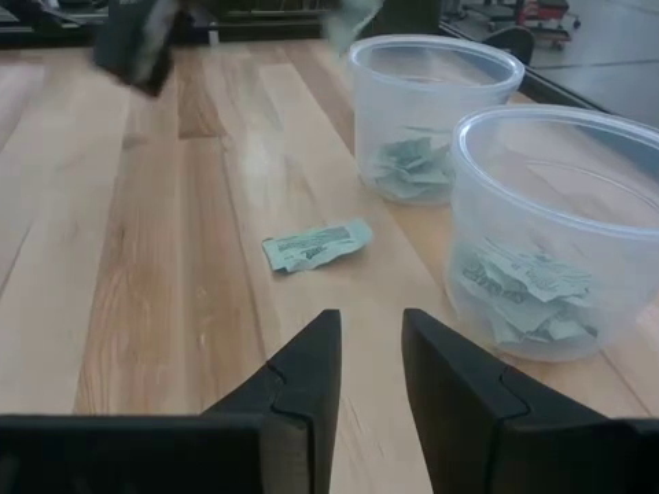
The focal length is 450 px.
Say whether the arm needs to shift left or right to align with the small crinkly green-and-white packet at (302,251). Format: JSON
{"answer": "left"}

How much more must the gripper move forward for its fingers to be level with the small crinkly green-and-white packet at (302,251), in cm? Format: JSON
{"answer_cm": 14.7}

